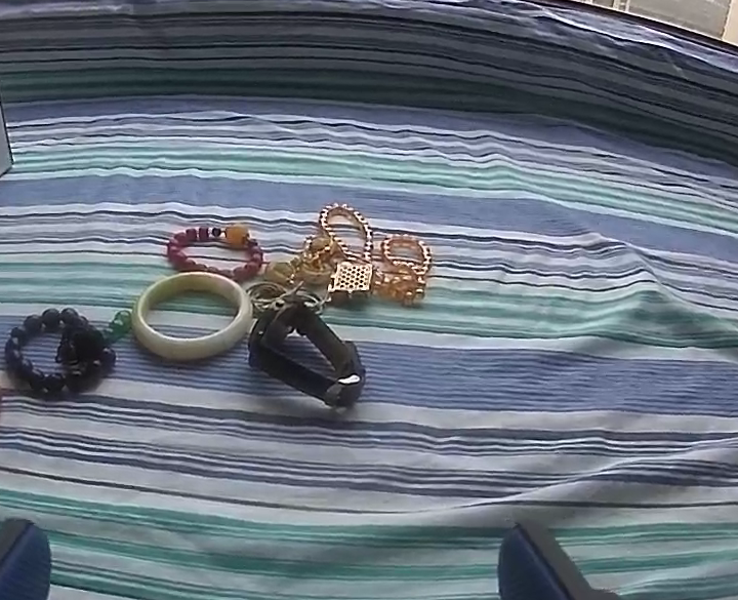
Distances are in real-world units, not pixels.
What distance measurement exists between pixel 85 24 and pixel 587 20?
651 millimetres

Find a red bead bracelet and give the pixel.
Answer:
(214,246)

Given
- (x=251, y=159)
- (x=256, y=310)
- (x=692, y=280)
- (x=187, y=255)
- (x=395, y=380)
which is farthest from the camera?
(x=251, y=159)

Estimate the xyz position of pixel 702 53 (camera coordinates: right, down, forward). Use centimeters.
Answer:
(48.2, -34.9, 75.3)

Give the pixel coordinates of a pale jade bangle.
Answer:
(194,318)

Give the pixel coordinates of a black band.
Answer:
(309, 359)

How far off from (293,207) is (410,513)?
11.95 inches

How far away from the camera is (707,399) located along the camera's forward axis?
39.7 cm

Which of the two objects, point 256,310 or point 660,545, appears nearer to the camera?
point 660,545

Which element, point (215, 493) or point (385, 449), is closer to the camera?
point (215, 493)

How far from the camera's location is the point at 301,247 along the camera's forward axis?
48.2cm

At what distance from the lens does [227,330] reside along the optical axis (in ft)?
1.258

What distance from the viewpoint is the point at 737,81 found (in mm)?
735

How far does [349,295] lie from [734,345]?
1.015 feet

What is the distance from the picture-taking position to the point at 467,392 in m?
0.379

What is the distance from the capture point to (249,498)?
0.303 m

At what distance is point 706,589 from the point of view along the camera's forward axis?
281 mm

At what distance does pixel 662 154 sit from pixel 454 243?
0.414 m

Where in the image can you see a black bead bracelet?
[63,352]

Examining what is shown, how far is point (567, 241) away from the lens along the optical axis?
53.3 centimetres

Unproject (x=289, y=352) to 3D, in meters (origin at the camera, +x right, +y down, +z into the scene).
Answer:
(-0.049, 0.033, 0.390)
